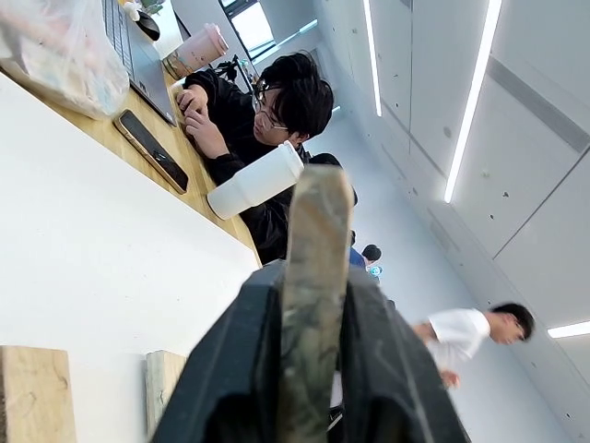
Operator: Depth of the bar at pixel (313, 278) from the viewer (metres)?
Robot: 0.064
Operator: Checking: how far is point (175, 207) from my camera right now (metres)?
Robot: 0.438
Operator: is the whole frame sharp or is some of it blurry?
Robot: The close-up part at the bottom centre is out of focus, and the person walking on the right looks a bit blurred.
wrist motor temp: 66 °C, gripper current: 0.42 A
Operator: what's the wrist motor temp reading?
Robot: 66 °C
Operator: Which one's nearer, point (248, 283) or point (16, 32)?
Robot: point (248, 283)
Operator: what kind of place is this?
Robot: an indoor office or lab-type room
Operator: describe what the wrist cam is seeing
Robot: A tilted view over a white surface with wooden blocks, with a blurry gripper holding a piece in front, and a person in glasses sitting at a wooden desk with a laptop, phone and cups while someone in a white shirt is off to the right.
